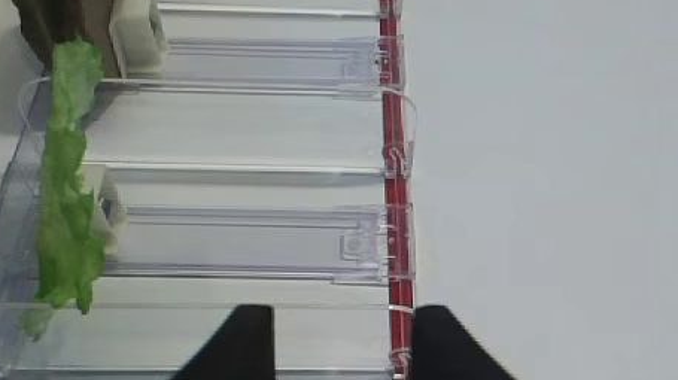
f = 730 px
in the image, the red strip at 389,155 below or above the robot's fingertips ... above
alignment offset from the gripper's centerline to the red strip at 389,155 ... 23 millimetres right / 50 millimetres down
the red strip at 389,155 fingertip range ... 251 millimetres
